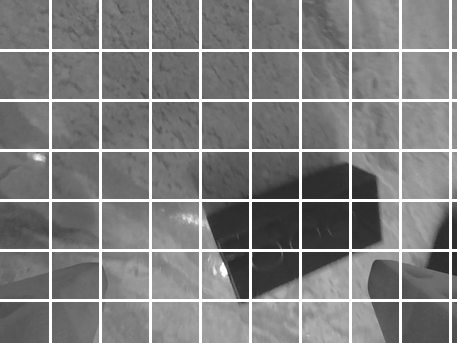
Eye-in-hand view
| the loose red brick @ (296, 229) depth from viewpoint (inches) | 4.1 |
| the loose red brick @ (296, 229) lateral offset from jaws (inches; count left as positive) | -0.9 |
